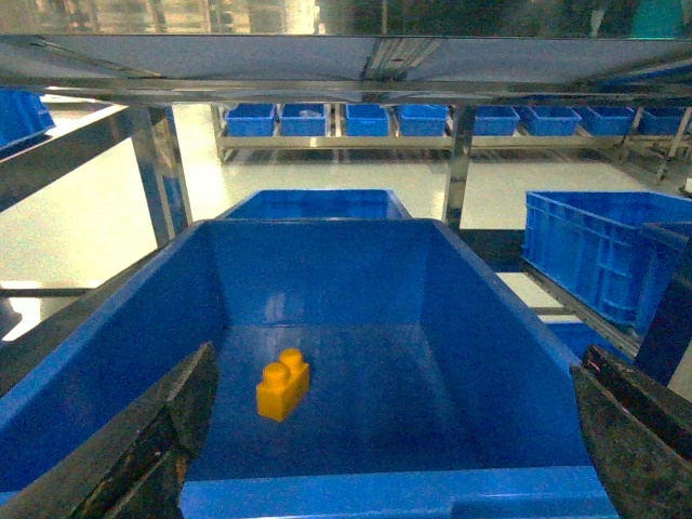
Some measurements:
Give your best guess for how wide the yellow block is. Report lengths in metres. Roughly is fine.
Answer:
Around 0.08 m, I'd say.
